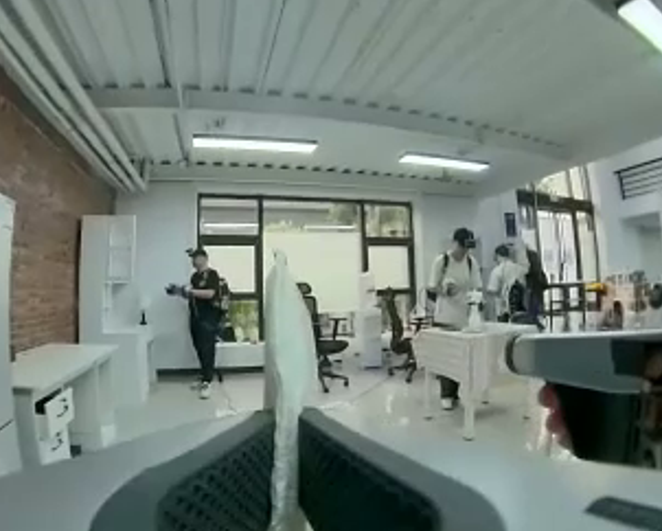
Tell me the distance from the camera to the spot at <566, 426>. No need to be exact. The camera is 18 cm from the spot at <566, 426>.
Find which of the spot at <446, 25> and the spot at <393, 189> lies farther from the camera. My answer is the spot at <393, 189>.
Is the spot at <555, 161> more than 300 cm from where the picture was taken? Yes
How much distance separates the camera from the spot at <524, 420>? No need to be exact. About 253 cm.
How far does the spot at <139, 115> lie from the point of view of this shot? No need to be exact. Looks like 277 cm.
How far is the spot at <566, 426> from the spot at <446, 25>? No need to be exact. My estimate is 261 cm.
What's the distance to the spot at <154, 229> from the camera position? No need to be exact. Maybe 405 cm.
